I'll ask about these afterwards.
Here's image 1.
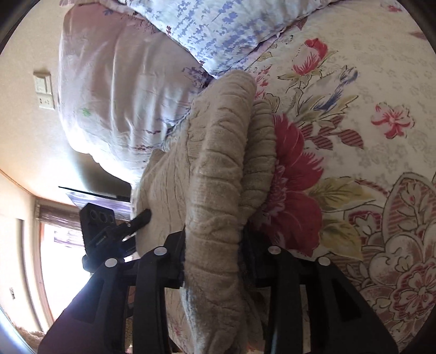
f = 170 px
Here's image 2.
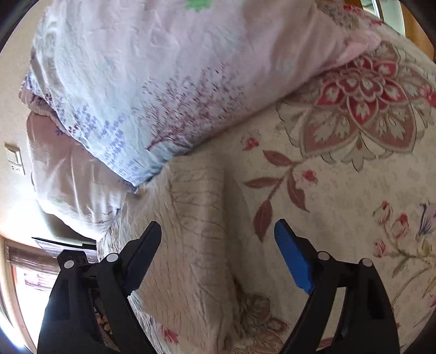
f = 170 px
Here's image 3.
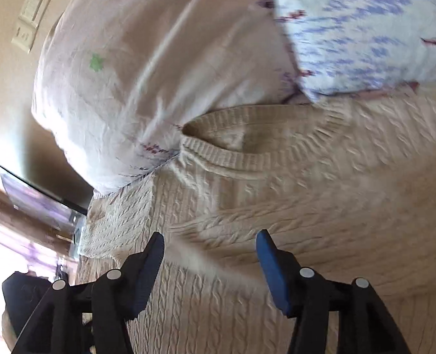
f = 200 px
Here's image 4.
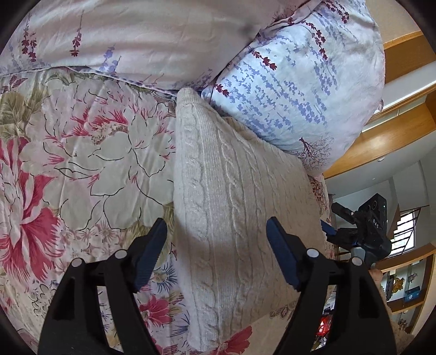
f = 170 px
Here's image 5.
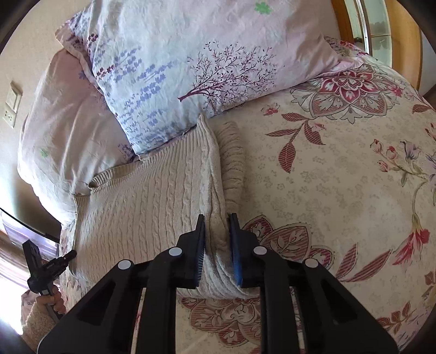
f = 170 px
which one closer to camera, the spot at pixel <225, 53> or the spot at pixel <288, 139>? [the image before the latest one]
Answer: The spot at pixel <225, 53>
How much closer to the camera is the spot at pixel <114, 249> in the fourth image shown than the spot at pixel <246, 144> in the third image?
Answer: 0.133 metres
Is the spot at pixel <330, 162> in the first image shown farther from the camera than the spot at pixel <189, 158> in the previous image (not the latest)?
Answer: No
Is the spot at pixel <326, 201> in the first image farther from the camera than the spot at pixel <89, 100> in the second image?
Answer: No
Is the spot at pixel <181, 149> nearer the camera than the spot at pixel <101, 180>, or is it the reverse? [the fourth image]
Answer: The spot at pixel <101, 180>
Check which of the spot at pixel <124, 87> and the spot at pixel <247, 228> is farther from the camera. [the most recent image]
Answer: The spot at pixel <124, 87>
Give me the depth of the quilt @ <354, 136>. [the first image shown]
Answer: 0.077 metres
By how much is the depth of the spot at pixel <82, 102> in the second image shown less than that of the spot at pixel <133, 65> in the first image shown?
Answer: 0.045 metres
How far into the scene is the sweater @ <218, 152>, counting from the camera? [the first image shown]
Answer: 0.090 metres
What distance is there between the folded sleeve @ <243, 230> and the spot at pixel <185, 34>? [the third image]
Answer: 0.225 metres
